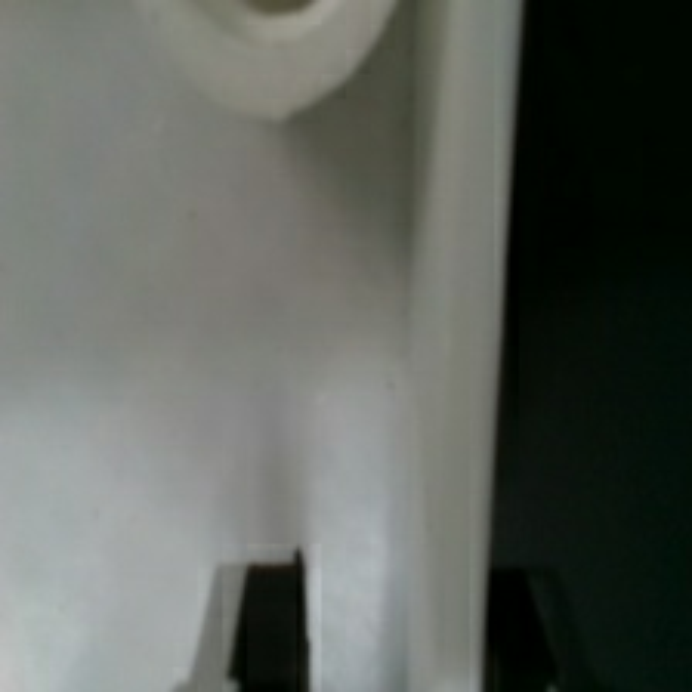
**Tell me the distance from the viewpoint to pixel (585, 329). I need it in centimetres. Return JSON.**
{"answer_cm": 9.4}

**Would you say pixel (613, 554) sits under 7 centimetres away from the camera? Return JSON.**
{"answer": false}

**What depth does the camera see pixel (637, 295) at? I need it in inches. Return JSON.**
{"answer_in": 3.7}

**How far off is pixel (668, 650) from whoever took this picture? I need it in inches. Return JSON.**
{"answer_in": 4.4}

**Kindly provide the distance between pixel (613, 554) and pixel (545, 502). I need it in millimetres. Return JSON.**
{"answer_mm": 19}

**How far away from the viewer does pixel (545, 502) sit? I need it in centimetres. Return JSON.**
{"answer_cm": 10.0}

